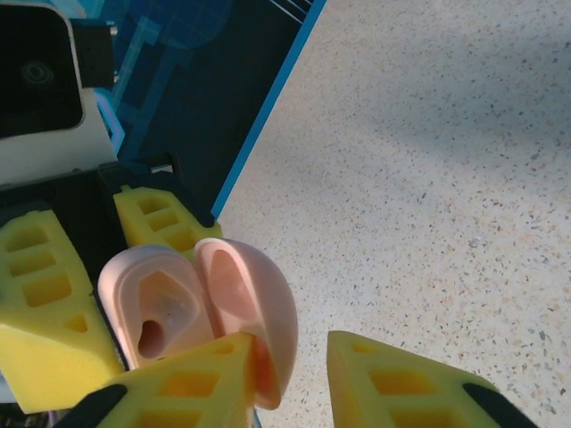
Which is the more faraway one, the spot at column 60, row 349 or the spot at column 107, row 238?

The spot at column 107, row 238

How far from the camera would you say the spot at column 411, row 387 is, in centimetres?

7.0 cm

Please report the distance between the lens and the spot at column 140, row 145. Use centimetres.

64.0 cm

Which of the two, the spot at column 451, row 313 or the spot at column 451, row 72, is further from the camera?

The spot at column 451, row 72

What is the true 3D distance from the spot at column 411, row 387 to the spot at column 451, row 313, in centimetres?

20.7 cm

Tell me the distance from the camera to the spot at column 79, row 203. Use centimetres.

13.6 cm

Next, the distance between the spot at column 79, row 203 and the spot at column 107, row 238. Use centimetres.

1.8 cm

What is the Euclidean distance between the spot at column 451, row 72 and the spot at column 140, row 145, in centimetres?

53.0 cm

